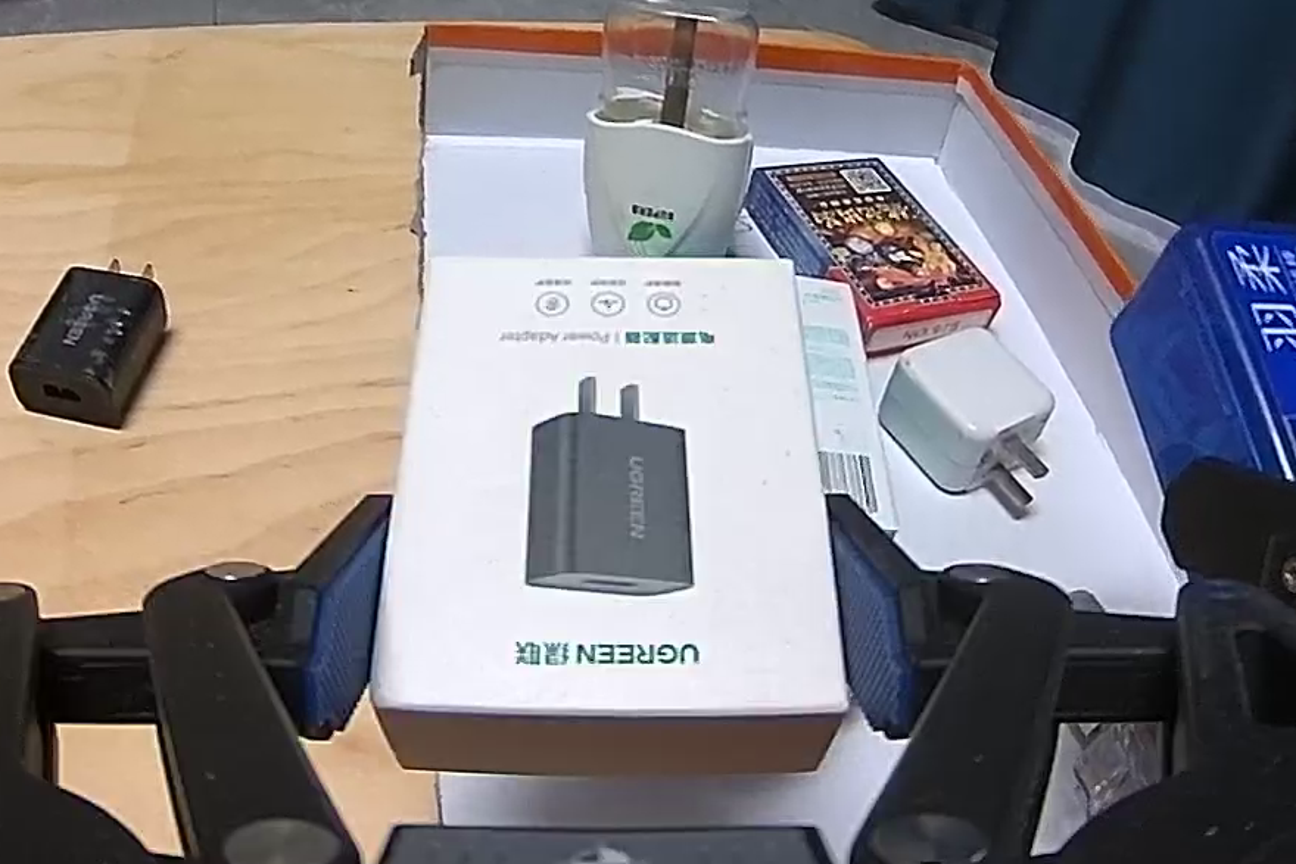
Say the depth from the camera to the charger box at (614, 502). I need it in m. Maybe 0.137 m.
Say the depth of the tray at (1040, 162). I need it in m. Maybe 0.389 m.
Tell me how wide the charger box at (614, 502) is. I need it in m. About 0.055 m.
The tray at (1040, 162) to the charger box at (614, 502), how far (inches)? That's roughly 12.1 in.
